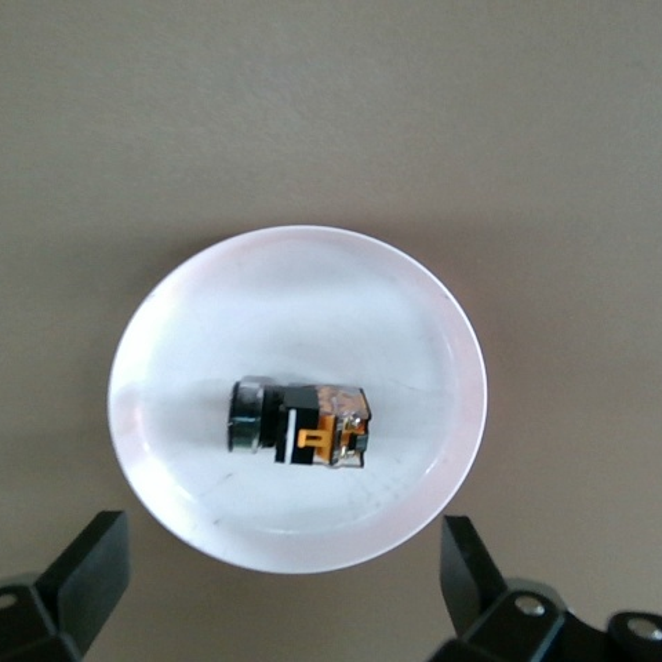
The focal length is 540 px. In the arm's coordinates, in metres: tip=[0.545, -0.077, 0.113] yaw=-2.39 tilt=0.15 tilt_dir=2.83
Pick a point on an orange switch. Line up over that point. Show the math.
Orange switch: at (298, 422)
Spot straight below the gripper: (285, 421)
Error right in the image: about 0.006 m
Error up in the image: about 0.000 m
Image right, in the arm's axes = (cos(yaw), sin(yaw)) = (cos(-2.39), sin(-2.39)) = (-0.731, -0.683)
Image up, in the arm's axes = (-sin(yaw), cos(yaw)) = (0.683, -0.731)
Move = error right * image right + error up * image up = 0.006 * (-0.731, -0.683) + 0.000 * (0.683, -0.731) = (-0.004, -0.004) m
New position = tip + move = (0.545, -0.077) + (-0.004, -0.004) = (0.541, -0.081) m
Length of the move = sqrt((-0.004)^2 + (-0.004)^2) = 0.006 m
Lined up before moving (within 0.02 m)? 0.006 < 0.02, so yes
